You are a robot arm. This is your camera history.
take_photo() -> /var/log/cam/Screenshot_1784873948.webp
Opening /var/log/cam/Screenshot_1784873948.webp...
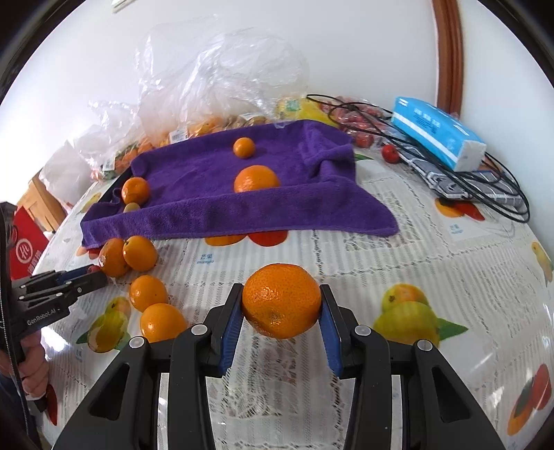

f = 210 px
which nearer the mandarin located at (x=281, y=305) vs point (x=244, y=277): mandarin located at (x=281, y=305)
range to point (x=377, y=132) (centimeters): 28
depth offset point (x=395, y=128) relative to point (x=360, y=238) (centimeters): 12
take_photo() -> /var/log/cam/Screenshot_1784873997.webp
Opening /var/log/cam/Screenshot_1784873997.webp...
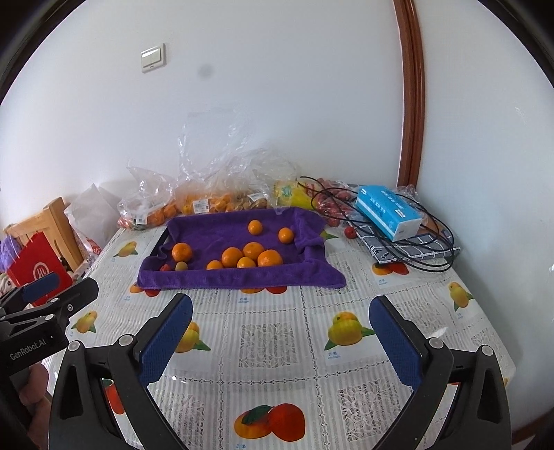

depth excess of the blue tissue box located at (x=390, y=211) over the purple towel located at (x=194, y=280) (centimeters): 7
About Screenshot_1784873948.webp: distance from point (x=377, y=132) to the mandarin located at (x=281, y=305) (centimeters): 31
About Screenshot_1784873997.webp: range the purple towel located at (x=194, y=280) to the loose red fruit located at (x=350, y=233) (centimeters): 33
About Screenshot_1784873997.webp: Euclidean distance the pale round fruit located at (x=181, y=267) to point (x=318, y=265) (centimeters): 26
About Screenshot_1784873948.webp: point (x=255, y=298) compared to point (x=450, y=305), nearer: point (x=255, y=298)
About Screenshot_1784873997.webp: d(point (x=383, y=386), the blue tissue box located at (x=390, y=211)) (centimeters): 34
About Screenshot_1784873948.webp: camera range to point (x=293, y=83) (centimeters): 28
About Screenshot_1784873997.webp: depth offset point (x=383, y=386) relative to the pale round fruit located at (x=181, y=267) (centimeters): -18
